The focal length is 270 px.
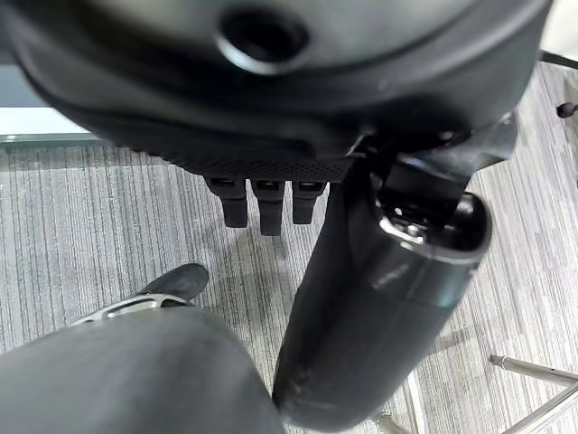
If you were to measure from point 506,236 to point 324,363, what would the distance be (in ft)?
3.430

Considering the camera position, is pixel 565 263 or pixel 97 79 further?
pixel 565 263

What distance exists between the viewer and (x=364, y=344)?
75mm

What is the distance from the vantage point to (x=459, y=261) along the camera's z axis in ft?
0.200

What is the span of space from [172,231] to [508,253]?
0.992m

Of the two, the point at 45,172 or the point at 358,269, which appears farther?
the point at 45,172

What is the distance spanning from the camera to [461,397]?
2.422 feet

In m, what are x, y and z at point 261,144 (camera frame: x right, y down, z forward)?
(-0.010, -0.020, 0.066)

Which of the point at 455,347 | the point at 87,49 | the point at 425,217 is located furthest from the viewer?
the point at 455,347

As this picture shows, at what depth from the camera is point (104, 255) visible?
52.8 cm

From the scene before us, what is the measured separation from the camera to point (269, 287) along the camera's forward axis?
62.2cm

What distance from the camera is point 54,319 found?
0.490m

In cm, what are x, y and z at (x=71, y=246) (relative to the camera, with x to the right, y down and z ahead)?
(-42.9, 3.4, 51.3)

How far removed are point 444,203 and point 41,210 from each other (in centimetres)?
67.7

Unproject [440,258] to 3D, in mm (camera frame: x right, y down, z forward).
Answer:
(30, 7, 61)

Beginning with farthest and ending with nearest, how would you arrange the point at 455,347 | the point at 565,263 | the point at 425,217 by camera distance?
the point at 565,263, the point at 455,347, the point at 425,217

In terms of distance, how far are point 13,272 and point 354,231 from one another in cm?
66.9

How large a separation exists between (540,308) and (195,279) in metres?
1.081

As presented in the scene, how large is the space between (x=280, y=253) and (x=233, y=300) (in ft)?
0.477

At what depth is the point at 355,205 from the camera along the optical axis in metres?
0.069

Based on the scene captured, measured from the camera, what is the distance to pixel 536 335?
88.5 centimetres

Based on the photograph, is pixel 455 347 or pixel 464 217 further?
pixel 455 347

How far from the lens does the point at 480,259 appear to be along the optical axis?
0.064 m
